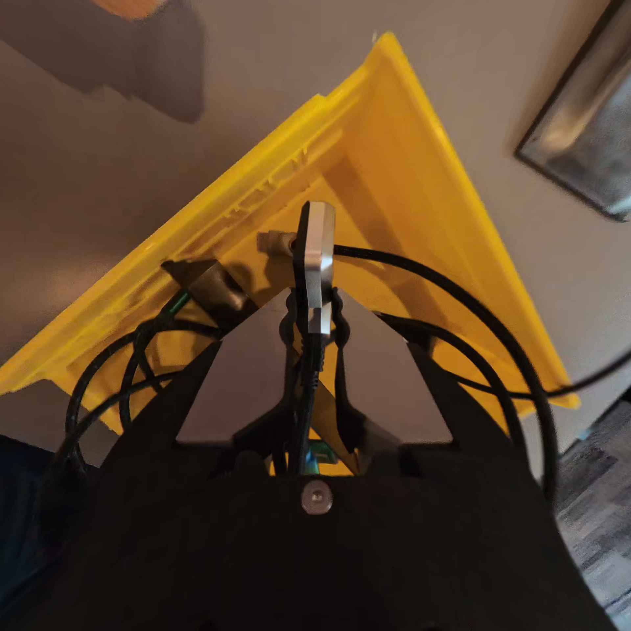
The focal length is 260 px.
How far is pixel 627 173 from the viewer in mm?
207

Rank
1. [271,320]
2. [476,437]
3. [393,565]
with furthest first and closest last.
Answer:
[271,320], [476,437], [393,565]

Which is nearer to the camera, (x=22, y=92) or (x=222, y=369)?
(x=222, y=369)

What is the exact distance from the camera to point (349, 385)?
0.08 meters

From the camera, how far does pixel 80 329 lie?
152mm

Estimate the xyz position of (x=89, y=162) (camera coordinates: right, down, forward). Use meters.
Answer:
(-0.173, -0.117, 0.203)

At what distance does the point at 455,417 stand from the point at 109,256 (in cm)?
27.2

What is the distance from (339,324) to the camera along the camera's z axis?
0.358 ft

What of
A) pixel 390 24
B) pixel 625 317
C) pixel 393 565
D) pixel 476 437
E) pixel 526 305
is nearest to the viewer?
pixel 393 565

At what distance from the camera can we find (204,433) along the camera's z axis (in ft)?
0.21

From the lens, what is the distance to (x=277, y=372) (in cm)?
8.2

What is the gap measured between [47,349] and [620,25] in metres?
0.41

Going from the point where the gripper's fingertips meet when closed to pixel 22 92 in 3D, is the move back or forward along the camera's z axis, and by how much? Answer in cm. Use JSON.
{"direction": "forward", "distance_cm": 3.6}

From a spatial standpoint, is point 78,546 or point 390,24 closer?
point 78,546

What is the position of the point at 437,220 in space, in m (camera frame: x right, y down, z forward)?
(0.071, -0.055, 0.153)

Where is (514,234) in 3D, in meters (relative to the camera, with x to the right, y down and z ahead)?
(0.169, -0.069, 0.225)

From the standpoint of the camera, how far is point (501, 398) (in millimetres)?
152

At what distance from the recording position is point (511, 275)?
132 millimetres

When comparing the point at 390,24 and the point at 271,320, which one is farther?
the point at 390,24

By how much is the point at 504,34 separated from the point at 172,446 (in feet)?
1.01

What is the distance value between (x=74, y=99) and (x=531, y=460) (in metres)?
0.53

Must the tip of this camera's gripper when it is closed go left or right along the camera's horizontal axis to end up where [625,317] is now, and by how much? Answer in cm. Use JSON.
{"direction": "right", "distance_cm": 29.1}

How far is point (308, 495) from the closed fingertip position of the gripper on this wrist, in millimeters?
113

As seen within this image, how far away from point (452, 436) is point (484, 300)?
0.428 ft

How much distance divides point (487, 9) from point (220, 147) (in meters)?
0.21

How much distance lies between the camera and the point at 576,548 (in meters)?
1.48

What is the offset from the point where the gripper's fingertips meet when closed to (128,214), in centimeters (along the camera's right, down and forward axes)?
(-15.1, -6.7, 6.1)
